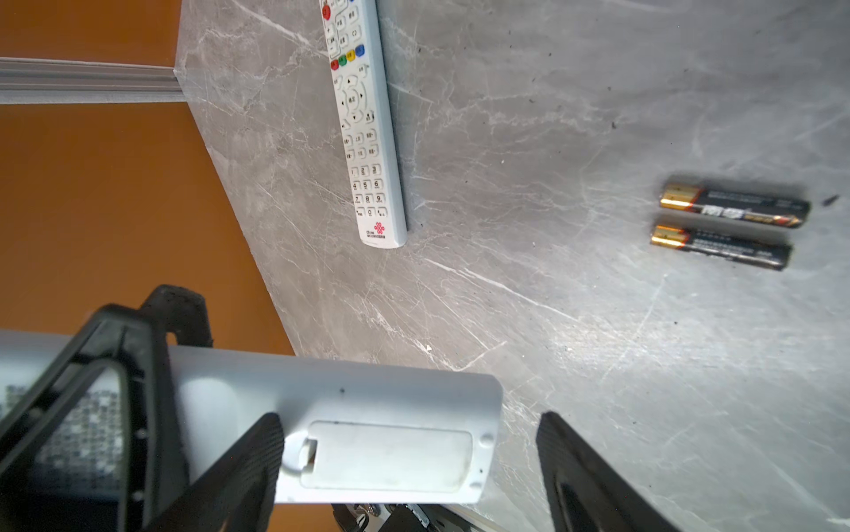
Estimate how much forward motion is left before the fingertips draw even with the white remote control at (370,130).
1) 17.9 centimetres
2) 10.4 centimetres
1)
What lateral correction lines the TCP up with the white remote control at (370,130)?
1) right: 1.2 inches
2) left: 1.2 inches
2)
